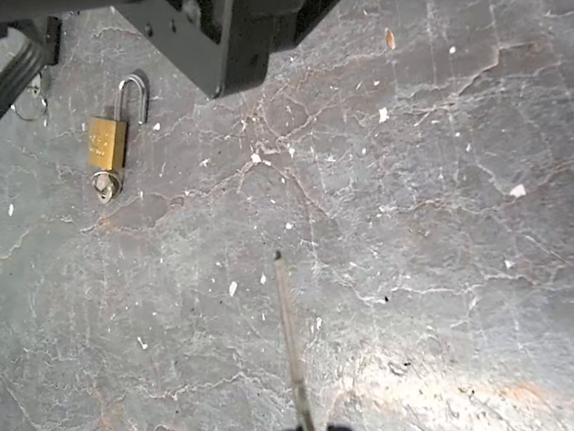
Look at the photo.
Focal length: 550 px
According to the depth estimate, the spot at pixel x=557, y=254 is 0.157 metres from the camera.
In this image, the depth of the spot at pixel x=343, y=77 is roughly 0.202 metres.
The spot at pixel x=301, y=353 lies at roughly 0.223 metres from the camera.
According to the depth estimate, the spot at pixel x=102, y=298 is 0.320 metres from the camera.
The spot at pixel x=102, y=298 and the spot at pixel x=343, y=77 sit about 0.193 metres from each other.
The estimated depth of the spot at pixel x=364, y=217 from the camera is 0.200 metres.
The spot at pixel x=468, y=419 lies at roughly 0.178 metres from the camera.
